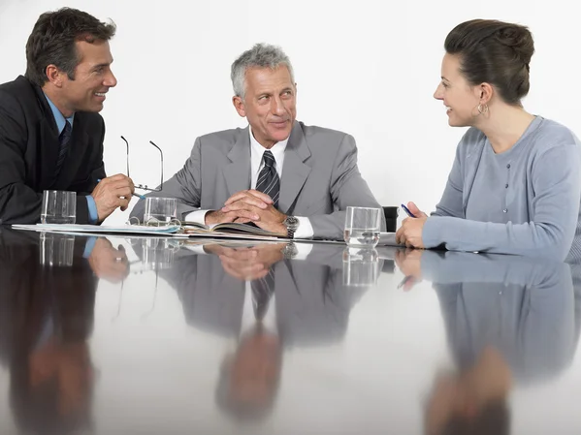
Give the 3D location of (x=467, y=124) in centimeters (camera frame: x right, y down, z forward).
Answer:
(61, -32, 245)

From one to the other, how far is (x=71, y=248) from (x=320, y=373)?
1.01m

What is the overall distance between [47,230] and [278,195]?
3.93ft

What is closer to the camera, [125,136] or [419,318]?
[419,318]

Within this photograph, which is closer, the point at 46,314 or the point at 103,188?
the point at 46,314

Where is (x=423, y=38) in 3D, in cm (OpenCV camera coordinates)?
(87, -117, 464)

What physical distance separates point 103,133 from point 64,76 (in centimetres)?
37

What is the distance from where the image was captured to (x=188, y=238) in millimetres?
1815

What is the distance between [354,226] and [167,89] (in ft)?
12.2

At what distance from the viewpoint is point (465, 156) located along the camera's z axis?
258 cm

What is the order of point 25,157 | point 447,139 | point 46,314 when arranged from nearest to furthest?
point 46,314 → point 25,157 → point 447,139

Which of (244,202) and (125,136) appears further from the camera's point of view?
(125,136)

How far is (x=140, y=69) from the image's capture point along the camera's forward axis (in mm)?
5290

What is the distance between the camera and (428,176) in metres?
4.53

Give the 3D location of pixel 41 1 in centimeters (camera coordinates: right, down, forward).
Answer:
(-195, -169, 556)

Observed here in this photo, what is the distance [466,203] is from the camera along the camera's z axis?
252 centimetres

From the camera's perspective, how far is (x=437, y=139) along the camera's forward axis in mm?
4507

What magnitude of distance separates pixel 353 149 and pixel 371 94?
5.66 feet

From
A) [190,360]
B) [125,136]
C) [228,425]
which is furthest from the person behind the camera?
[125,136]

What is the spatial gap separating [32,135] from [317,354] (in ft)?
9.64

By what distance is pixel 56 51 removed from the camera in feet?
11.0

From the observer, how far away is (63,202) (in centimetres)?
232

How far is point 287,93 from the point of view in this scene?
3102 millimetres
